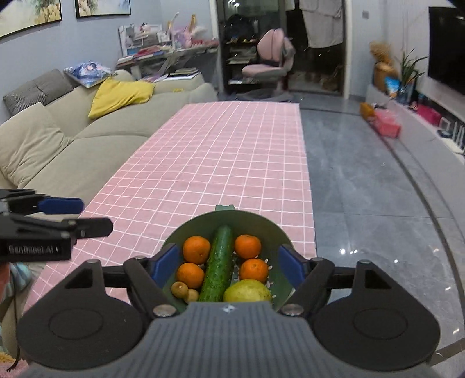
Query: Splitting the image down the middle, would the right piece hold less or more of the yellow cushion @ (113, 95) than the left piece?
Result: less
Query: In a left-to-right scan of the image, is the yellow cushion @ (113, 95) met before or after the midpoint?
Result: before
